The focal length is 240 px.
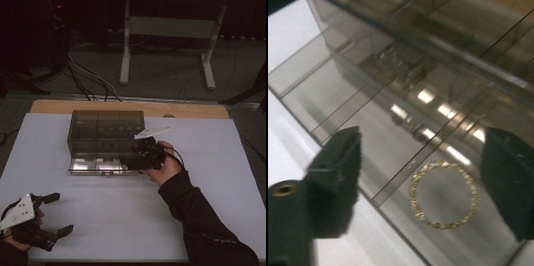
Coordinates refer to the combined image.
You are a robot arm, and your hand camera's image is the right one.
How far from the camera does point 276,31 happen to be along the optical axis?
0.342 m

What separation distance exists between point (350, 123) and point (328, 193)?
172mm

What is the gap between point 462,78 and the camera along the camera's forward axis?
12.1cm

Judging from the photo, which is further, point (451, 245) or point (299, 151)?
point (299, 151)

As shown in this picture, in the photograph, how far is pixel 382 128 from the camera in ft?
0.750

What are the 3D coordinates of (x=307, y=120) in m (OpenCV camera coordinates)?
(-0.096, -0.013, 0.246)

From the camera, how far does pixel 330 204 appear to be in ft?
0.230

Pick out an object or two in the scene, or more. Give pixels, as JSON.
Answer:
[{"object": "thin gold ring", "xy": [442, 194]}]

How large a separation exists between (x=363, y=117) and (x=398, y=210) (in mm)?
97

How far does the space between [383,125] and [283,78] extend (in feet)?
0.323

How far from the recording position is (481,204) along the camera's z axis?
7.15 inches

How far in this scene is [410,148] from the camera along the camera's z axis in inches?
8.40

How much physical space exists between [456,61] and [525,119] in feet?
0.136

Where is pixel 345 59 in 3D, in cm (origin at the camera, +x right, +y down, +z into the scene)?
(-5.0, -6.6, 21.5)

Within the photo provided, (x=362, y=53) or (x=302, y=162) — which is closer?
(x=362, y=53)

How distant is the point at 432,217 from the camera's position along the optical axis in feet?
0.594

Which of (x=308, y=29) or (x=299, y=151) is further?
(x=308, y=29)

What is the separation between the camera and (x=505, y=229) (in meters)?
0.171
